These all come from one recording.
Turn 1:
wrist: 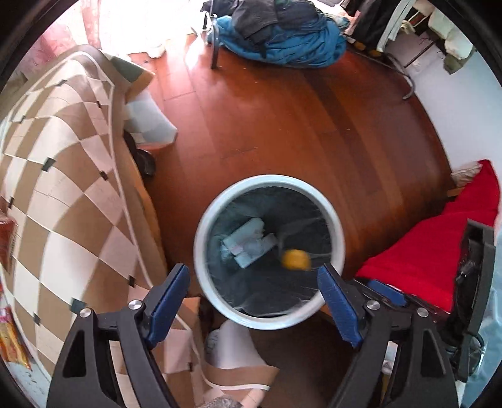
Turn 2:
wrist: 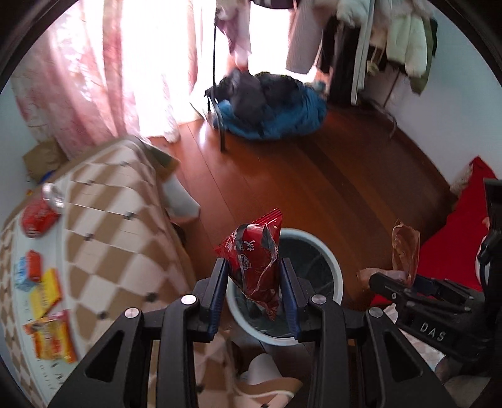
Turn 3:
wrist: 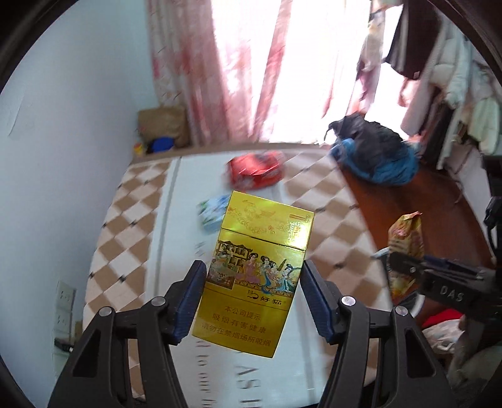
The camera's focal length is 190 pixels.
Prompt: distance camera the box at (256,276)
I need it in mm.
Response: around 99 millimeters

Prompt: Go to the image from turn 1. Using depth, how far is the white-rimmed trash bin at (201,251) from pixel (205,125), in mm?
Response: around 461 millimeters

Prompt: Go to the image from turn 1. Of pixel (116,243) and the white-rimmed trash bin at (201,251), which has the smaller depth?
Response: pixel (116,243)

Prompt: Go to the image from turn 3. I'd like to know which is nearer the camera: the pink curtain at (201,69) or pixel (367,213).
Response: the pink curtain at (201,69)

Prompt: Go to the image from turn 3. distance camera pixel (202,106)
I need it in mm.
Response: around 758 millimeters

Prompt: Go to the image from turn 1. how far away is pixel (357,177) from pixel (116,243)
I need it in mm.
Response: around 755 millimeters

